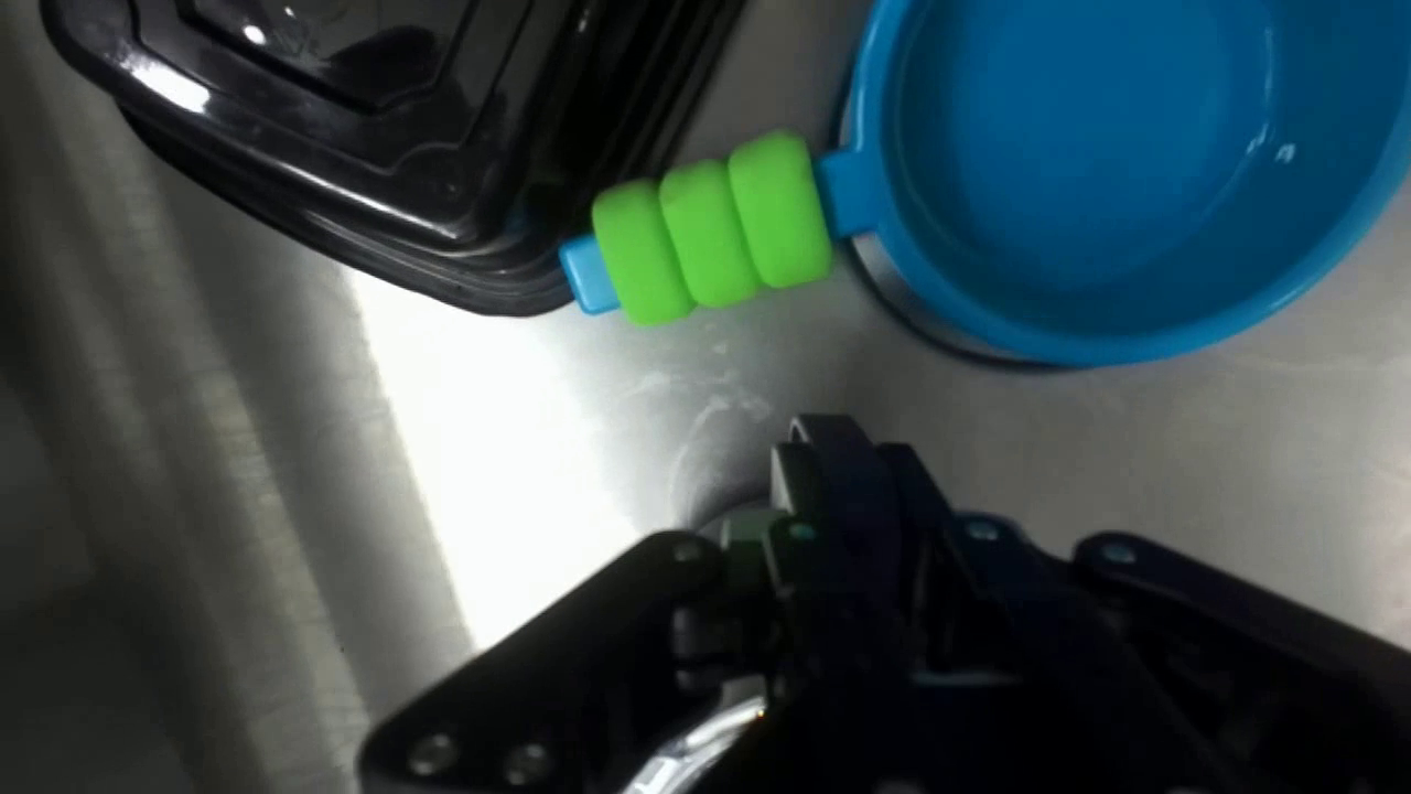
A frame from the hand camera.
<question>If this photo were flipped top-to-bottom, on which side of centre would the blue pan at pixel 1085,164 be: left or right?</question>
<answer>Right.</answer>
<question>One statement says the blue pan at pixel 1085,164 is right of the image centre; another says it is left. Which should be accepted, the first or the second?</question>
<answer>The first.</answer>
